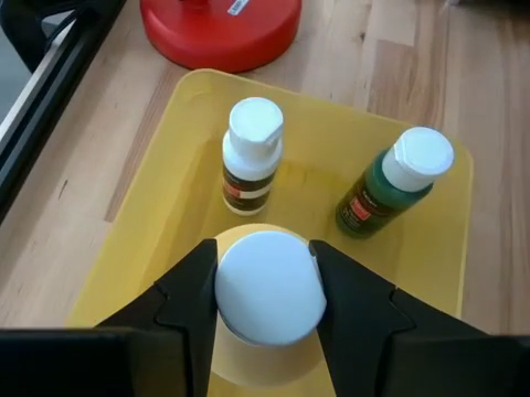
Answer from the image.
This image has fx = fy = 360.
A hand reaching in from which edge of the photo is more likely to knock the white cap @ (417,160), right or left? right
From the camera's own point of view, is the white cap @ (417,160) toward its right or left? right
